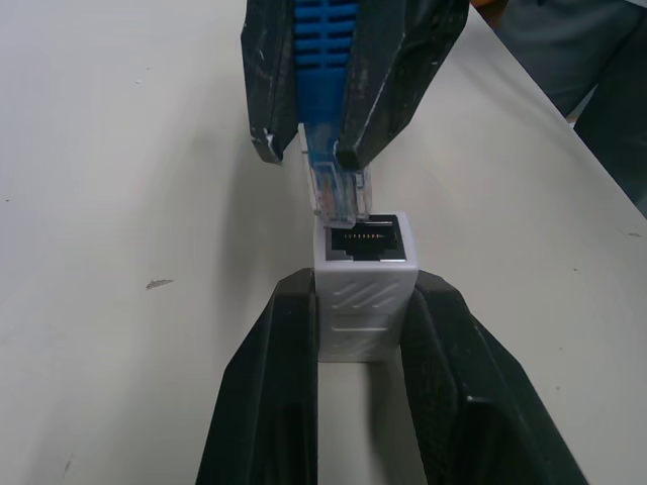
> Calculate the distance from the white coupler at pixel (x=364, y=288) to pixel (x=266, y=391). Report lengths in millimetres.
29
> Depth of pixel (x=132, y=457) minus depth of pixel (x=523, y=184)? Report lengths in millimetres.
-69
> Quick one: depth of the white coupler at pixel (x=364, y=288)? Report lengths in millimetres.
80
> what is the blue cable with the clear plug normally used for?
connecting devices to a network
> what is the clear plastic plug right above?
the clear plug is right above the socket opening of the white block.
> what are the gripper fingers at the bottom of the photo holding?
a white ethernet coupler
